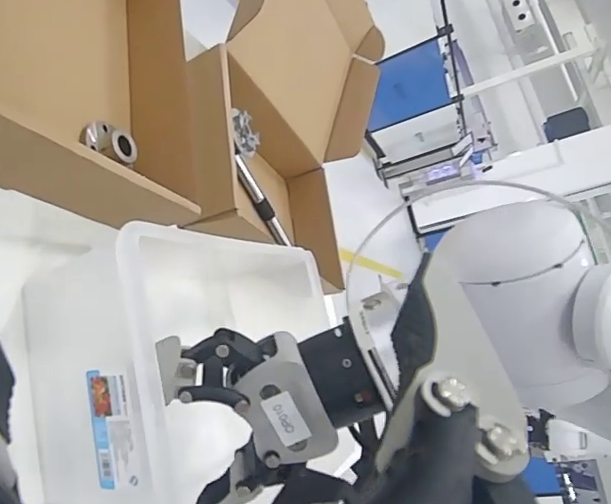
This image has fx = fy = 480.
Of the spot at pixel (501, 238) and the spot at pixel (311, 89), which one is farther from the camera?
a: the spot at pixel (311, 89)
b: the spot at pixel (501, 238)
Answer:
a
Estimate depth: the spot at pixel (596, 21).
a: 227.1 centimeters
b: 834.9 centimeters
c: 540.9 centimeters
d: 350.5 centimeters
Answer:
c
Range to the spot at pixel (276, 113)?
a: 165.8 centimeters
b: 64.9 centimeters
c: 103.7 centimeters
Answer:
b
